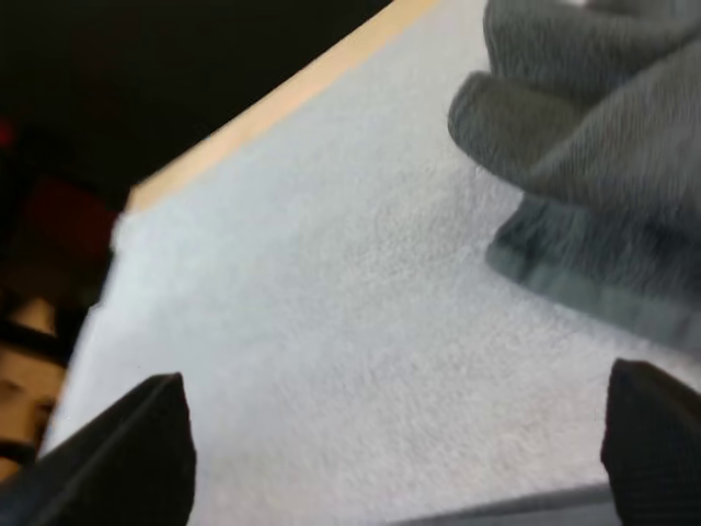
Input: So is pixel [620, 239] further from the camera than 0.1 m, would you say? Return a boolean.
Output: true
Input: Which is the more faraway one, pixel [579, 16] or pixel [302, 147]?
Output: Looking at pixel [579, 16] and pixel [302, 147], the one further back is pixel [302, 147].
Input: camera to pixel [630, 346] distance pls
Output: The camera depth at pixel [630, 346] is 0.254 m.
